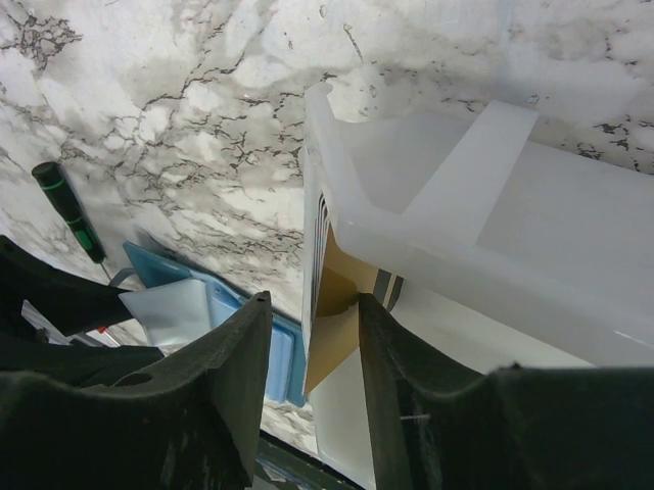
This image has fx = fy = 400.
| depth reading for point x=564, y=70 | 4 inches |
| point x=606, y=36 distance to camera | 4 inches |
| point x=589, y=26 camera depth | 4 inches |
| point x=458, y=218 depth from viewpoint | 3 inches |
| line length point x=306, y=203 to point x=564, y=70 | 4 inches |
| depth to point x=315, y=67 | 6 inches |
